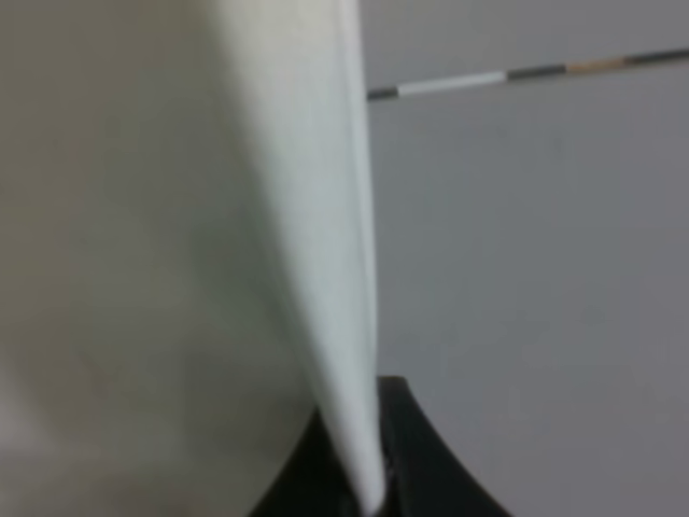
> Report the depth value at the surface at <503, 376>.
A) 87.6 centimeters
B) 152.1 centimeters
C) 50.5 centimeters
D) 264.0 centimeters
C
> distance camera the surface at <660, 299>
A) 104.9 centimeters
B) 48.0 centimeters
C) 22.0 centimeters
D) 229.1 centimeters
B
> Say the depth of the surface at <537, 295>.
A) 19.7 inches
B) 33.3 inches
A
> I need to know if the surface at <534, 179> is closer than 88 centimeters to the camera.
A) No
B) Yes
B
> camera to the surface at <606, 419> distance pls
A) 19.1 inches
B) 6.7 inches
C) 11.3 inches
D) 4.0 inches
A
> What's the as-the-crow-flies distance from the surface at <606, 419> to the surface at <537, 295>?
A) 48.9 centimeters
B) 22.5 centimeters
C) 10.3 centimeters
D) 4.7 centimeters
C
